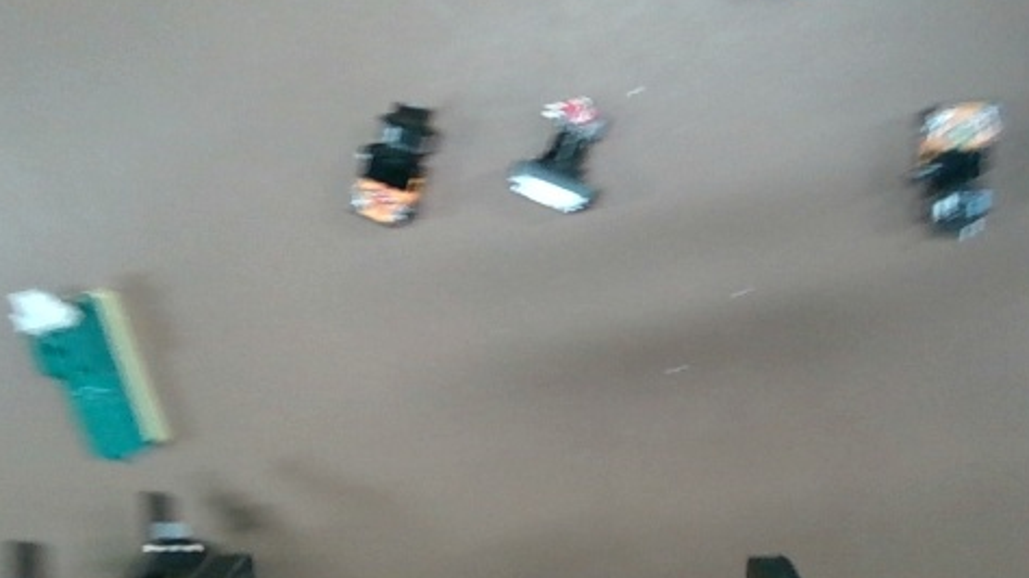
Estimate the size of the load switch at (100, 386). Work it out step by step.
Actual span ≈ 12.2 cm
Endpoints: (61, 298), (131, 455)
Span in pixels = √((131 - 61)² + (455 - 298)²) = 172 px
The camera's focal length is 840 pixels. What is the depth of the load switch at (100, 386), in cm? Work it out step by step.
Depth = focal length · actual span / span in pixels = 840 · 12.2 / 172 = 59.6 cm
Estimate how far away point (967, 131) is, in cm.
47.9
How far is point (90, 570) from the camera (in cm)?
67.3
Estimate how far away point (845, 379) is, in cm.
54.5
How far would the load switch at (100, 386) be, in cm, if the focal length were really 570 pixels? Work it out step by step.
Depth = focal length · actual span / span in pixels = 570 · 12.2 / 172 = 40.4 cm
